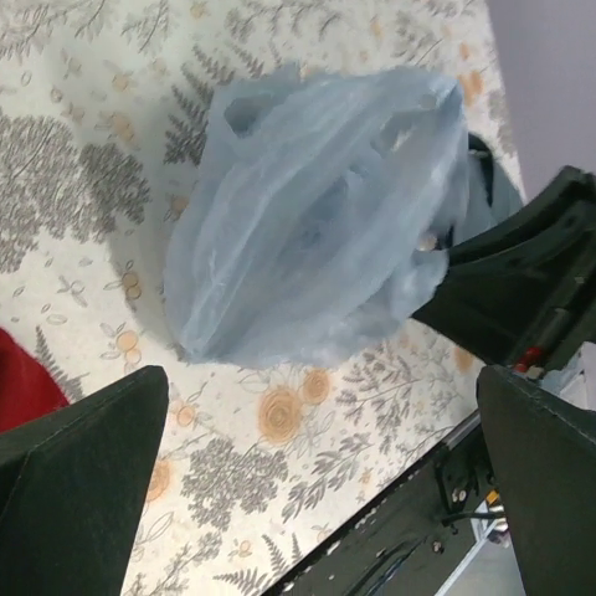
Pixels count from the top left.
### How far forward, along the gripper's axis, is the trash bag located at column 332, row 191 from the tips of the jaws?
4.9 inches

